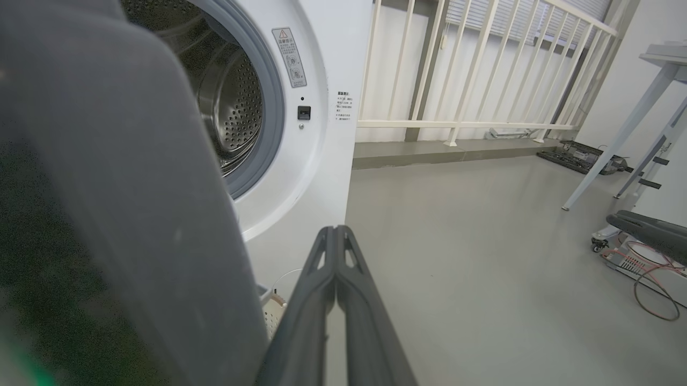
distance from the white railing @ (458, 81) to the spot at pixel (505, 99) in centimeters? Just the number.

39

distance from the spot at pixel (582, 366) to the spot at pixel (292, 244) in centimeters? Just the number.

69

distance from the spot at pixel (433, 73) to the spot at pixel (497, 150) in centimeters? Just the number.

66

